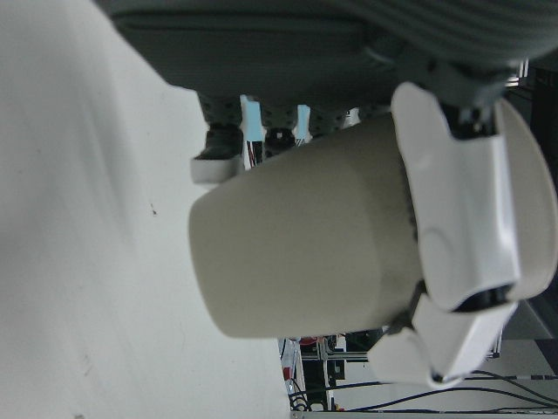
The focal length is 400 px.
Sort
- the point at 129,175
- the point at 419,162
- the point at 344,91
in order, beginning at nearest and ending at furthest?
the point at 419,162, the point at 344,91, the point at 129,175

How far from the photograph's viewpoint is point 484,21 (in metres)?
0.062

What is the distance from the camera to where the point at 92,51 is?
233 millimetres

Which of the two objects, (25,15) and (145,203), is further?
(145,203)

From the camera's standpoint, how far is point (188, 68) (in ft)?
0.320

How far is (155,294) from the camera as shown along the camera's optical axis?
287 mm

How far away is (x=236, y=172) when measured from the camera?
0.536 feet

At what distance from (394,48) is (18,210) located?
0.167 meters

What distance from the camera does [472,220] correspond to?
77 millimetres

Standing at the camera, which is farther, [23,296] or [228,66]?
[23,296]

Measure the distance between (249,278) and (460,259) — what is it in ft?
0.196

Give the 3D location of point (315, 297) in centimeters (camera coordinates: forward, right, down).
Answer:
(11.5, 1.0, 2.6)

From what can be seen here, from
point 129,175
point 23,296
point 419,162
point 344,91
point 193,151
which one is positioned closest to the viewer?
point 419,162

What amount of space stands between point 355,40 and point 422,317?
6.4cm

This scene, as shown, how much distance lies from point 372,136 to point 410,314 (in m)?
0.050

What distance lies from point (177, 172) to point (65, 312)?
6.44 inches

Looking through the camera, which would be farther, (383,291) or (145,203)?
(145,203)

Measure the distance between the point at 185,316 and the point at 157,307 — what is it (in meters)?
0.051

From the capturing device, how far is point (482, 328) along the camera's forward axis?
0.086 metres

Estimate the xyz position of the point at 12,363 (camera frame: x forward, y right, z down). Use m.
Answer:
(0.165, -0.110, 0.064)

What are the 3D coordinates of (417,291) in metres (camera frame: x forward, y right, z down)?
(0.097, 0.033, 0.020)

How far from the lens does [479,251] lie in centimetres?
7.7

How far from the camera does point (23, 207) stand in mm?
176
